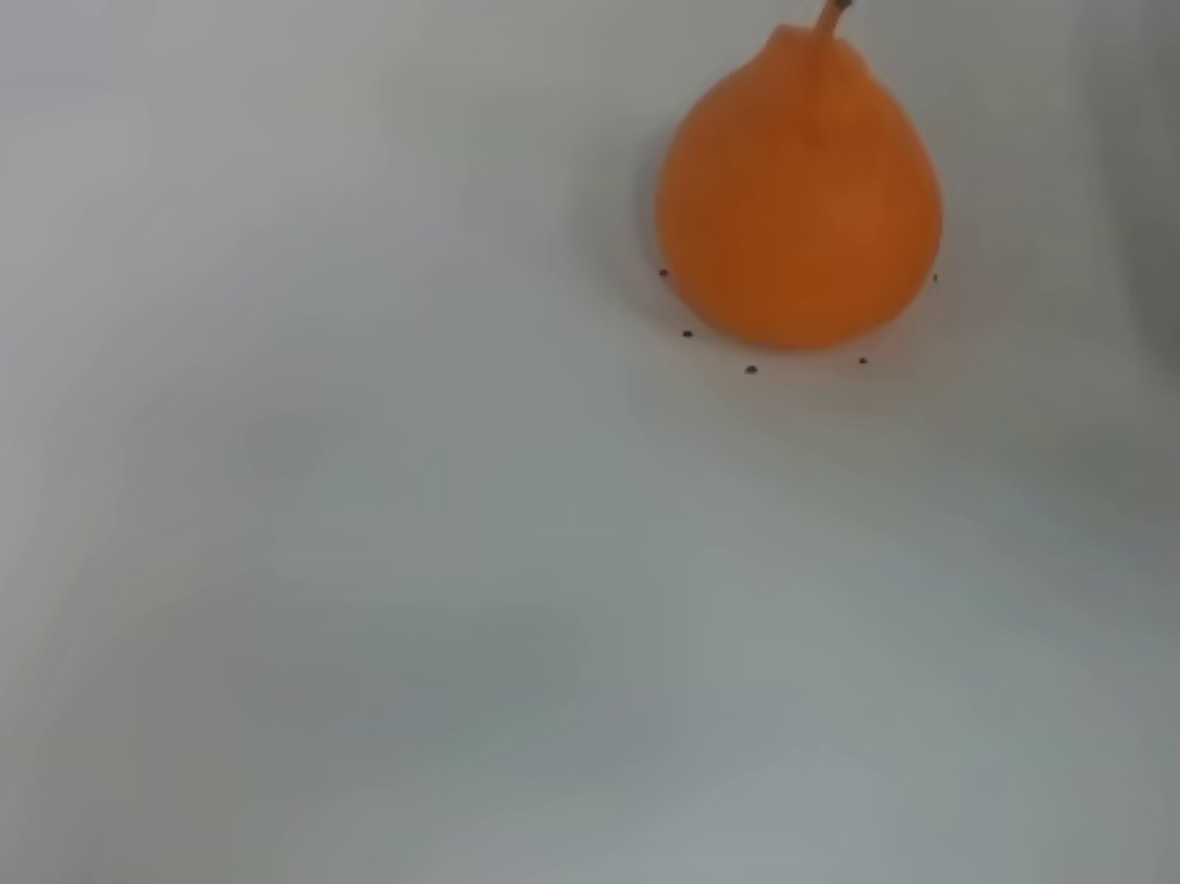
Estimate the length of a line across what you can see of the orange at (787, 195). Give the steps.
Actual size ~ 8.1 cm
Edges: (724, 77), (862, 334)
Apparent size = sqrt((862 - 724)**2 + (334 - 77)**2) = 292 px
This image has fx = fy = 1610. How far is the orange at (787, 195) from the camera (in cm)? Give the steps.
Depth = focal length * actual size / apparent size = 1610 * 8.1 / 292 = 44.7 cm
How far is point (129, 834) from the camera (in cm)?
39.7
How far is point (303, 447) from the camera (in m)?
0.462
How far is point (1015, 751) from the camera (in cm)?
41.7
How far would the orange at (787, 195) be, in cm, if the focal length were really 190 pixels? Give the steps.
Depth = focal length * actual size / apparent size = 190 * 8.1 / 292 = 5.3 cm
